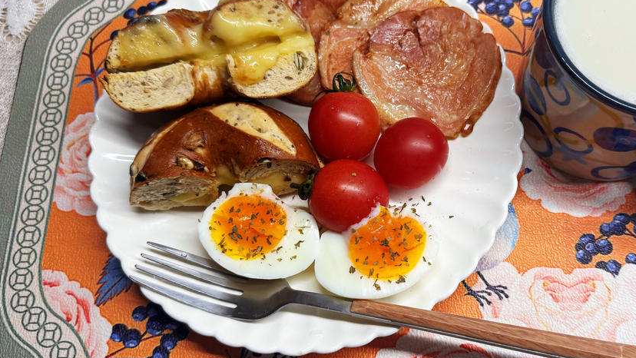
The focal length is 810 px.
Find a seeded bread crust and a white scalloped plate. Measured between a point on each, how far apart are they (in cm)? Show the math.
Seeded bread crust: pixel (220, 155), depth ≈ 36.5 cm
White scalloped plate: pixel (444, 197), depth ≈ 38.0 cm
Gap across the image ≈ 10.4 cm
Depth gap = 38.0 − 36.5 = 1.5 cm
Distance = √(gap across the image² + depth gap²) = √(10.4² + 1.5²) = 10.5 cm
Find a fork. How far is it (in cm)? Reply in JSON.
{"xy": [279, 295], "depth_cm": 35.7}
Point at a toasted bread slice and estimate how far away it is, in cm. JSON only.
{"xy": [210, 56], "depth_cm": 37.6}
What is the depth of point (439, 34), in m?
0.395
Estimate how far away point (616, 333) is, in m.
0.372
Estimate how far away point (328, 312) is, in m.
0.357
